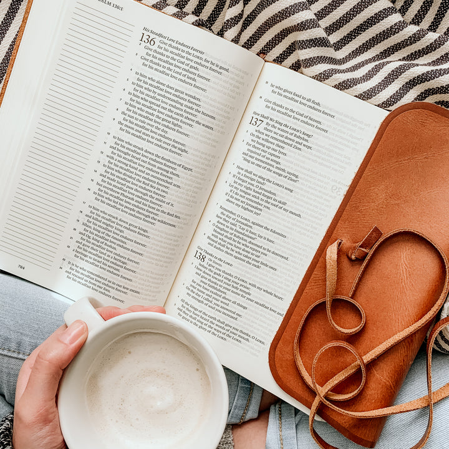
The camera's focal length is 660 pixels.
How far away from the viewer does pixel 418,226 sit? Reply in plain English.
Pixel 418,226 sits about 44.3 cm away.
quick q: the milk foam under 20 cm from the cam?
No.
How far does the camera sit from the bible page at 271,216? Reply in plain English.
46.4 cm from the camera.
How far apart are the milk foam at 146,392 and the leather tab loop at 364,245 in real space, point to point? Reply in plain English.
I get 17.5 cm.
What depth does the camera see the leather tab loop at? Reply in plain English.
I'd estimate 44.7 cm.
